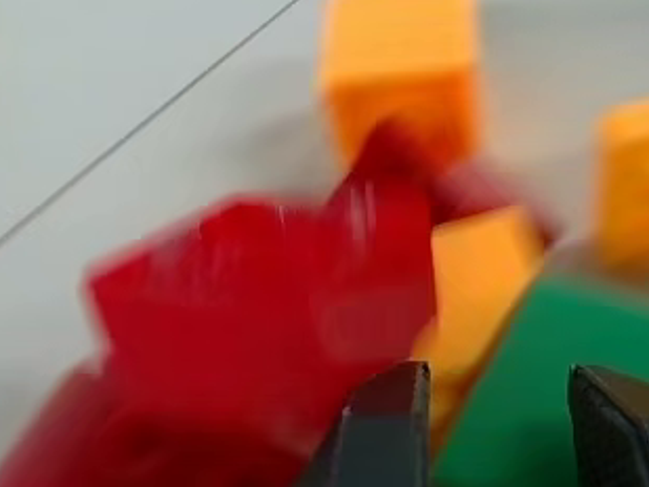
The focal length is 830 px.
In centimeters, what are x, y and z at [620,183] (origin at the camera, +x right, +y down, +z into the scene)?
(5.4, -1.1, 14.8)

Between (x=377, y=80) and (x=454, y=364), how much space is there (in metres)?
0.077

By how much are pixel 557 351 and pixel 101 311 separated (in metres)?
0.064

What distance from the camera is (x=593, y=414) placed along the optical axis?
83 millimetres

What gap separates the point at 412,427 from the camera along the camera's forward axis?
73 mm

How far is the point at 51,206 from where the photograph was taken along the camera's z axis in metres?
0.225

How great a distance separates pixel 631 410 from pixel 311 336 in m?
0.044

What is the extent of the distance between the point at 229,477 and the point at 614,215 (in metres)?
0.088

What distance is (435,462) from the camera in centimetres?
10.0

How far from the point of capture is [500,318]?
123 mm

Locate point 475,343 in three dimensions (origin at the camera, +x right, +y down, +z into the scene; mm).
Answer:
(22, 15, 120)

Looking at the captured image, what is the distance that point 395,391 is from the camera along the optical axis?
3.20 inches

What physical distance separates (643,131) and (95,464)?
0.105m

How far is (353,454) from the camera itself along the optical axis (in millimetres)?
71

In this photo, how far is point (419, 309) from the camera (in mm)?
114

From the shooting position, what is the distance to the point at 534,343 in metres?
0.111

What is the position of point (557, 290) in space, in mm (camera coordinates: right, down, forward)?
(34, 7, 119)
